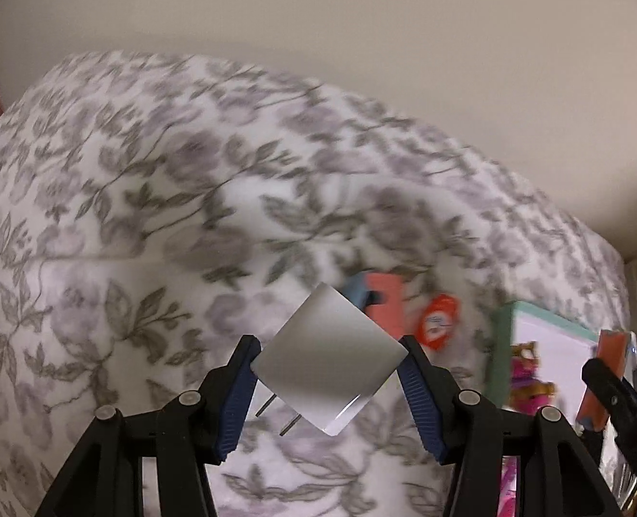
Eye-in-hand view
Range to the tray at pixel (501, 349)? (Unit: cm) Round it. 23
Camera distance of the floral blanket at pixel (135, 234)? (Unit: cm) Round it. 23
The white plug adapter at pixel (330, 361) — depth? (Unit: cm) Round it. 9
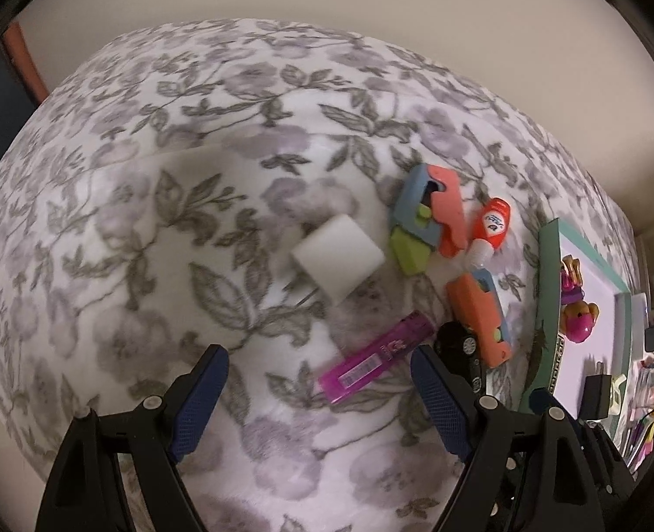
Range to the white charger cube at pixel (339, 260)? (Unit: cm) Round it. 15
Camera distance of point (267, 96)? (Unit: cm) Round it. 22
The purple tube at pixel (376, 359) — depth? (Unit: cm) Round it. 15
